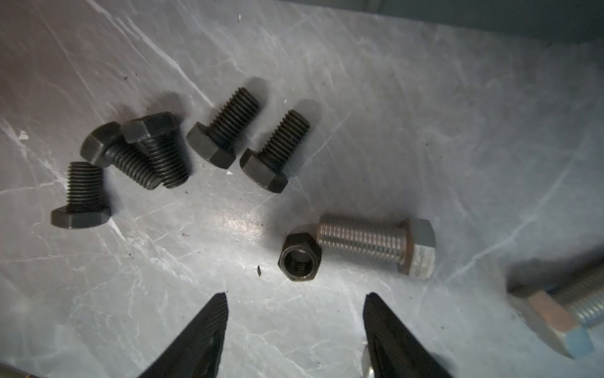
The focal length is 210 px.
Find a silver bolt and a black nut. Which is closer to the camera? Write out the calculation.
Silver bolt: pixel (405, 244), depth ~ 9.0 cm
Black nut: pixel (299, 271), depth ~ 11.4 cm
Depths: 9.0 < 11.4
Closer to the camera: silver bolt
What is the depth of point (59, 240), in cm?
14.7
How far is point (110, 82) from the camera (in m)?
0.116
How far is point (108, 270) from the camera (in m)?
0.145
